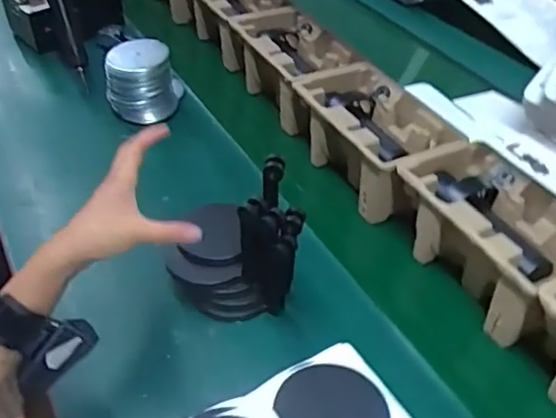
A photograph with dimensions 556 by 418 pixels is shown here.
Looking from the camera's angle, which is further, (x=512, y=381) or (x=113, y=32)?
(x=113, y=32)

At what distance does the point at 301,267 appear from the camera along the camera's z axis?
68.7cm

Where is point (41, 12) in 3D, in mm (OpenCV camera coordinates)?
(-413, -343, 1023)

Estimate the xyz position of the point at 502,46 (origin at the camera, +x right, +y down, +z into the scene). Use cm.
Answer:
(48.0, -34.7, 125.3)

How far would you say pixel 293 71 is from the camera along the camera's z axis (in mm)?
887

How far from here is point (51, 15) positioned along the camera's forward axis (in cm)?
101.6

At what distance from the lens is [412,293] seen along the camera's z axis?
2.406ft

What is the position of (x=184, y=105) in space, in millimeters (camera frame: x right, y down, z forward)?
(-151, -167, 947)

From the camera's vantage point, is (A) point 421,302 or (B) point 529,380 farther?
(A) point 421,302

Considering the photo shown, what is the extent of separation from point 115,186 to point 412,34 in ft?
3.391

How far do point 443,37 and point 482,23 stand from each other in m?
0.097

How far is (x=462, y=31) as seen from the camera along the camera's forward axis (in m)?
1.288

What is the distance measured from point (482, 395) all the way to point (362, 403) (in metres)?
0.202

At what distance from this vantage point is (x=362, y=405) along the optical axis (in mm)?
484

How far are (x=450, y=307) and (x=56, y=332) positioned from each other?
0.435 meters

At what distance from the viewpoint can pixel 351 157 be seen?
0.817 m

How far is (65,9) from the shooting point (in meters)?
0.981

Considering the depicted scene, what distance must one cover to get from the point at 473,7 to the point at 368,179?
693mm

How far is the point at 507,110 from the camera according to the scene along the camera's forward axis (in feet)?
3.174

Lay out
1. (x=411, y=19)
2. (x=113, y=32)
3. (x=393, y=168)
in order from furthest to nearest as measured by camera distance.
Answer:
1. (x=411, y=19)
2. (x=113, y=32)
3. (x=393, y=168)

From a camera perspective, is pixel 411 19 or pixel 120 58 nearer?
pixel 120 58

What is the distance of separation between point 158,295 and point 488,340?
0.365 m

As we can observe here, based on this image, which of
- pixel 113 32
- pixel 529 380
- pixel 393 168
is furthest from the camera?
pixel 113 32
